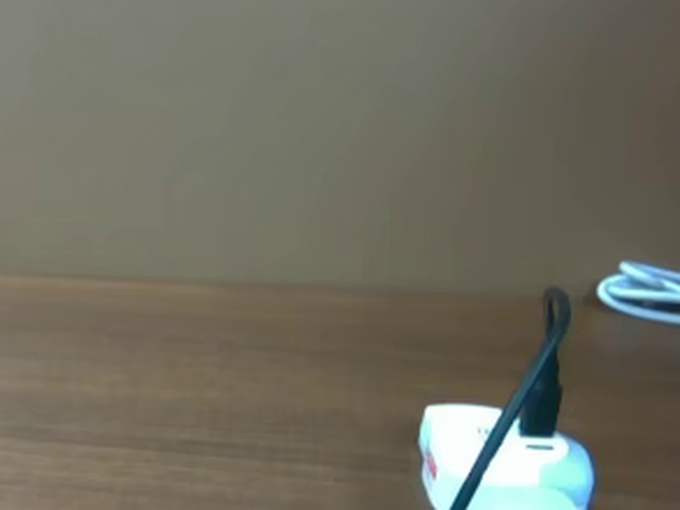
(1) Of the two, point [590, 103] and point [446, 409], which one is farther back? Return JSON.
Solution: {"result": "point [590, 103]"}
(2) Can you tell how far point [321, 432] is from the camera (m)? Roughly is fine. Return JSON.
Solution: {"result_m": 0.45}
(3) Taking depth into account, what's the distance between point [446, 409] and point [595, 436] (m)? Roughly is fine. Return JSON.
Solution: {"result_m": 0.11}
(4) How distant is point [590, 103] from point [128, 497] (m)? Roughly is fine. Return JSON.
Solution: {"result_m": 0.46}
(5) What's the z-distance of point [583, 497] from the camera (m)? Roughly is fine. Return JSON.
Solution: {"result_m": 0.36}
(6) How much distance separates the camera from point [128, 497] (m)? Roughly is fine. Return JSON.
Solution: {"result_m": 0.37}
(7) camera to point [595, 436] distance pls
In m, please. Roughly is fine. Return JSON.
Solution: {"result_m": 0.49}
